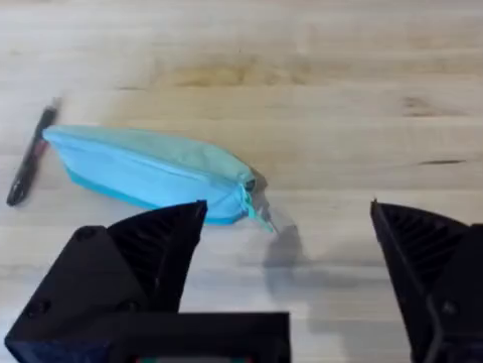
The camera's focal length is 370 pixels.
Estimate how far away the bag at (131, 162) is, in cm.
38.2
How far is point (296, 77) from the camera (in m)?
0.47
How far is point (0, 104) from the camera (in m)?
0.49
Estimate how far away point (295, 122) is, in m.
0.46
